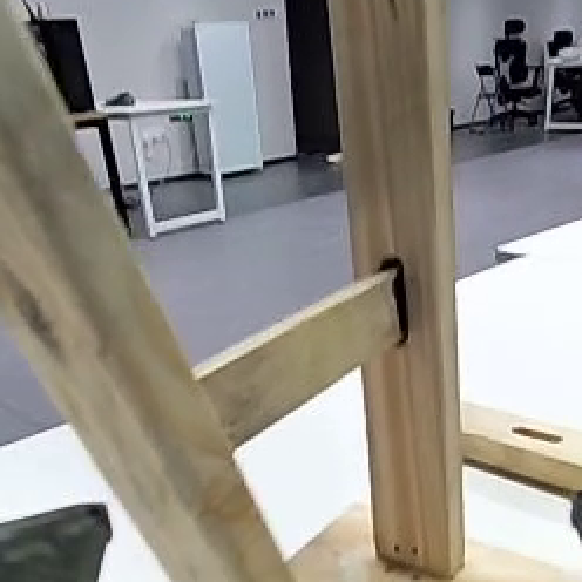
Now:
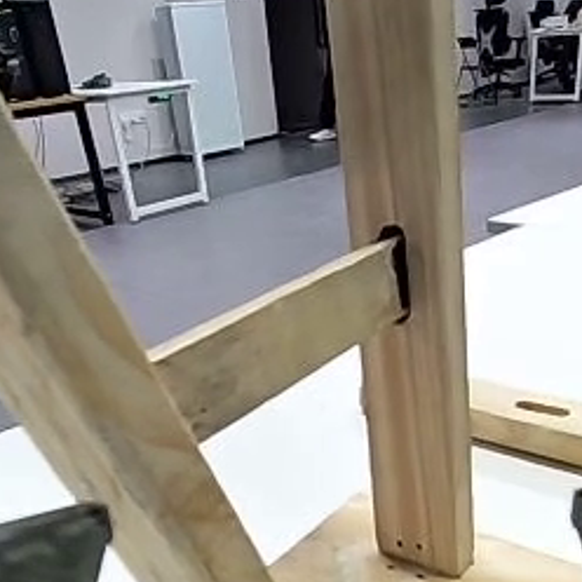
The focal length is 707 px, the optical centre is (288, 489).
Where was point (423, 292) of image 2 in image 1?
[420, 318]
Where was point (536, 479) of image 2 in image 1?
[532, 501]
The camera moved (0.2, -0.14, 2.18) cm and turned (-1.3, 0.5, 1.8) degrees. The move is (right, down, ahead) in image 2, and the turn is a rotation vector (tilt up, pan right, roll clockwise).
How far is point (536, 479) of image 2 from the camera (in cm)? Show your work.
Match in image 1: (532, 501)
Lens distortion: small
With the camera's turn undone = (532, 501) rotated by (1.3, -0.5, -1.8) degrees = (525, 477)
Disparity in x = 525 - 536 = -11 px
Pixels from centre = 525 - 288 = 237 px
Depth = (focal length * move right - pixels from centre * move ahead) / disparity = (707 * 0.2 - 237 * 2.18) / (-11) = (141.4 - 516.66) / (-11) = -375.26 / (-11) = 34.1 cm
